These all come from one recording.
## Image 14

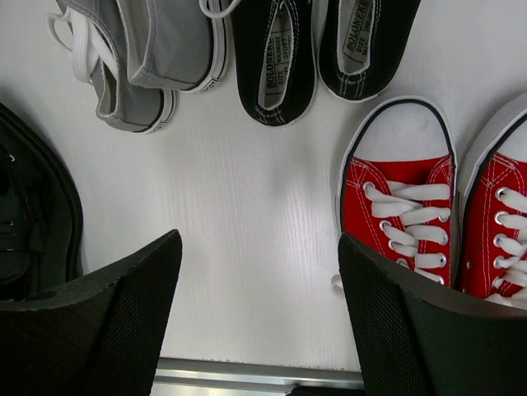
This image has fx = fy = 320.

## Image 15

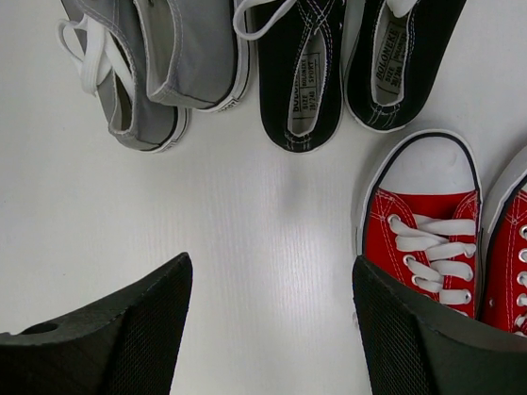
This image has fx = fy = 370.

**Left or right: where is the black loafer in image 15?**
right

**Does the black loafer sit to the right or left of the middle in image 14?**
right

